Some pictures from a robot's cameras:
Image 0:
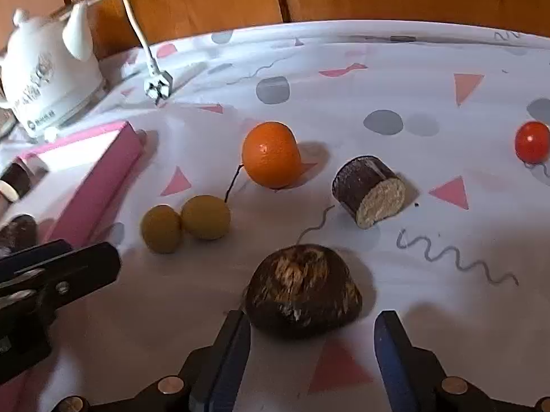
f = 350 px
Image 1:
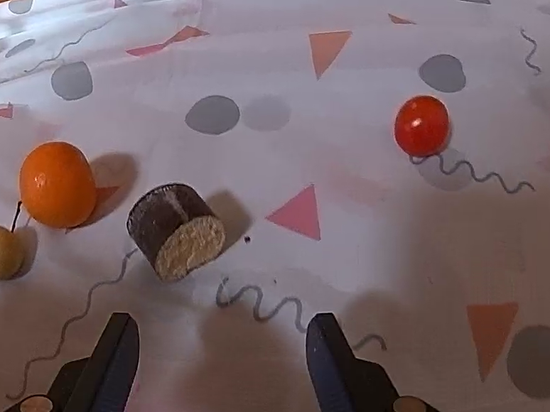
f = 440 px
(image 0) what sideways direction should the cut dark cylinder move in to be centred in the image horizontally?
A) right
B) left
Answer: B
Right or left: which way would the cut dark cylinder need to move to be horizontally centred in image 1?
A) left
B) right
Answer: B
